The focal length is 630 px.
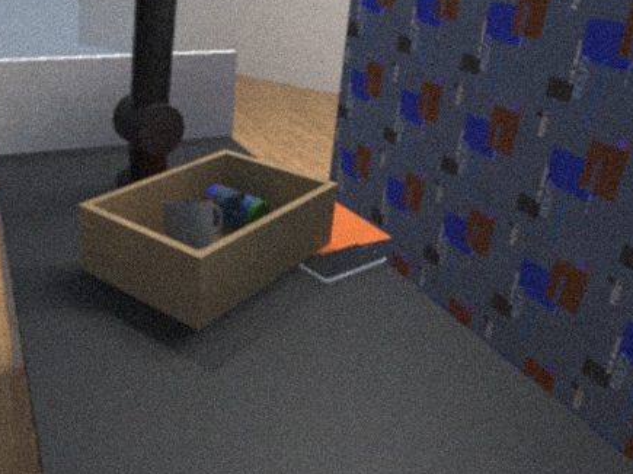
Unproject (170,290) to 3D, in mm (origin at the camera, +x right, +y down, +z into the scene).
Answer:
(-214, 79, 910)

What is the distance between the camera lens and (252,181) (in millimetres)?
1237

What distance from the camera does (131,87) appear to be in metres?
1.226

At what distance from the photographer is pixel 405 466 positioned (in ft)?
2.421

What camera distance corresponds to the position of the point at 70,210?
3.989ft

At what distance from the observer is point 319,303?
1.017 m

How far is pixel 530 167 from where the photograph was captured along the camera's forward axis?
1.324 m

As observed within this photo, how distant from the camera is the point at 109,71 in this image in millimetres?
1497

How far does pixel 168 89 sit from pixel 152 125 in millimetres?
85

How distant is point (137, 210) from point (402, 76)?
2.743ft

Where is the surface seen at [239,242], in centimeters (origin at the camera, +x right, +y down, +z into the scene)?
(-11.4, 0.8, 92.8)

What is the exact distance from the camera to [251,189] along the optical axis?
1.247 m

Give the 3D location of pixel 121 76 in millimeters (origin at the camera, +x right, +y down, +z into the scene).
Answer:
(-487, -405, 1517)

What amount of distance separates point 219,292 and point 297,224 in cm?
21.1

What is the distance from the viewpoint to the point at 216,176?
4.077 ft

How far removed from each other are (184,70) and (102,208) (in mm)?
712
